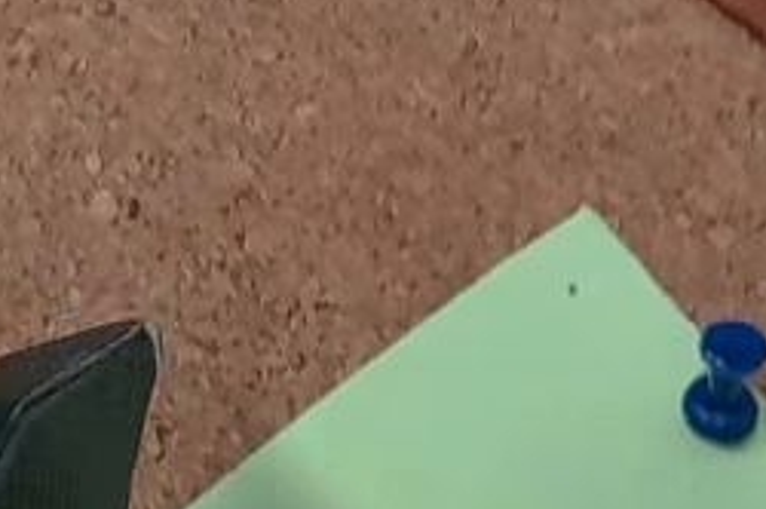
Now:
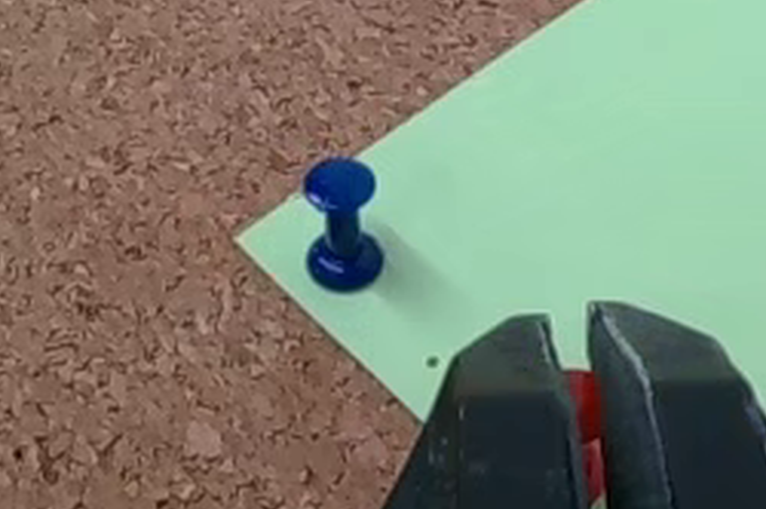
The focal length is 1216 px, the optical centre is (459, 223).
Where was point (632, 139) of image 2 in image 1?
[463, 498]
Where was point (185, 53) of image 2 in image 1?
out of view
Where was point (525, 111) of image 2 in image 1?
[346, 463]
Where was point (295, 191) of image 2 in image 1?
out of view
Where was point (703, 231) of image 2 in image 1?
out of view
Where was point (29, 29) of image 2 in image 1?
out of view
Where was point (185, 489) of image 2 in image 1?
out of view
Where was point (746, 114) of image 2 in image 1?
[599, 457]
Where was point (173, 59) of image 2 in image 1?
out of view
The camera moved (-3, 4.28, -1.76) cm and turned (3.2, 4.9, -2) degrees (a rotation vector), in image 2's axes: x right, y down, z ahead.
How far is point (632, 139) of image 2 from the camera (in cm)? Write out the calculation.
Same point in image 1: (463, 498)
Lens distortion: small
With the camera's turn undone = (463, 498) rotated by (-3.2, -4.9, 2) degrees = (347, 570)
Shift in y = 570 − 139 = 431 px
Pixels from centre = 570 − 223 = 347 px
Depth = (focal length × move down − pixels from centre × move ahead) / shift = (1216 × 4.28 − 347 × (-1.76)) / 431 = (5204.48 − (-610.72)) / 431 = 5815.2 / 431 = 13.5 cm
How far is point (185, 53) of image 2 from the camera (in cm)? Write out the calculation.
Same point in image 1: out of view, so can't triangulate
Depth by eye ≈ 14.0 cm
